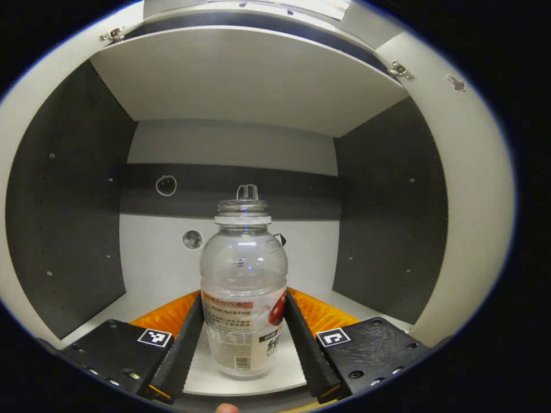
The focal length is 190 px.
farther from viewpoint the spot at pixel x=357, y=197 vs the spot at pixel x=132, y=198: The spot at pixel x=357, y=197.
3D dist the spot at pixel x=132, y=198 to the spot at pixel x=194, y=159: 15.1 centimeters.
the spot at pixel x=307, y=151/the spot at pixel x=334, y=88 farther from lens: The spot at pixel x=307, y=151.
